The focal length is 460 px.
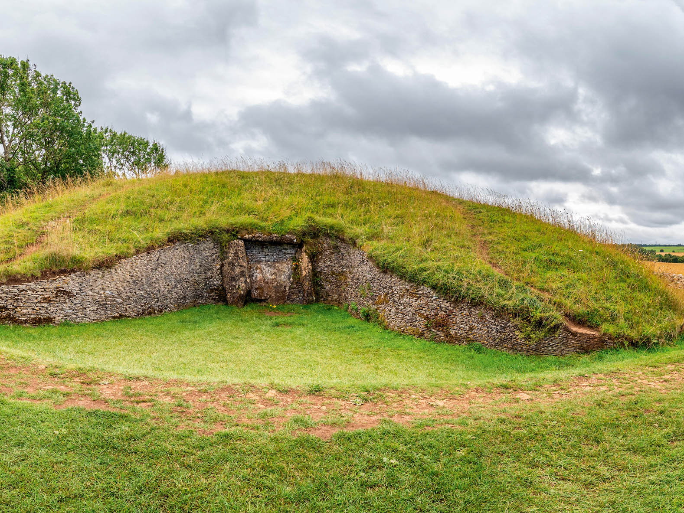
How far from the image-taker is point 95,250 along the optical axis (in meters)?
13.6

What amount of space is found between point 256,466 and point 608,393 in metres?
6.23

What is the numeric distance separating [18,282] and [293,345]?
26.2 ft

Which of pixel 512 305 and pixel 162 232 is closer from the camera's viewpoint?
pixel 512 305

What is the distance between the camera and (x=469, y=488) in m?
5.27

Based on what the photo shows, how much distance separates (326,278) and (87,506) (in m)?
12.2

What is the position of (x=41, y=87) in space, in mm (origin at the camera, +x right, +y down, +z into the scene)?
(-17014, -9565, 24659)

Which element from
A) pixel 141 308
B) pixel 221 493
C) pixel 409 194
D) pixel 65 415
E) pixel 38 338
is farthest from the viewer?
pixel 409 194

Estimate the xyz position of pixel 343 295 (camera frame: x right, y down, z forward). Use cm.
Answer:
(2, 133, 1586)

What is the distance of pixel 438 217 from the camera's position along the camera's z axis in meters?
17.7

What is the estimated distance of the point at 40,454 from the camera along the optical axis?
499 centimetres

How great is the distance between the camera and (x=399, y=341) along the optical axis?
1248 cm

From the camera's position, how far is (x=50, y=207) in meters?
16.2

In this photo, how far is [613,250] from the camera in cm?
1672

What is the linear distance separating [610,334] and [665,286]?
4.06 metres

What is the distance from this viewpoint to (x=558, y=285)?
1336 centimetres

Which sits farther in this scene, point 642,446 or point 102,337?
point 102,337

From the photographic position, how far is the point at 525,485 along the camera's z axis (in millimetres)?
5451

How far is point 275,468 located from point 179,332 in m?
8.38

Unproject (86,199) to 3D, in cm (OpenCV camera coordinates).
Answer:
(-1000, -223, 1723)

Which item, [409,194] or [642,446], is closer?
[642,446]

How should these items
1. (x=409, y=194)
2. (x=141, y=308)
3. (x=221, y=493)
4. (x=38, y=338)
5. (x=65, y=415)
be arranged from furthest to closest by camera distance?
(x=409, y=194)
(x=141, y=308)
(x=38, y=338)
(x=65, y=415)
(x=221, y=493)

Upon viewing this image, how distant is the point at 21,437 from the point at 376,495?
4.23 m
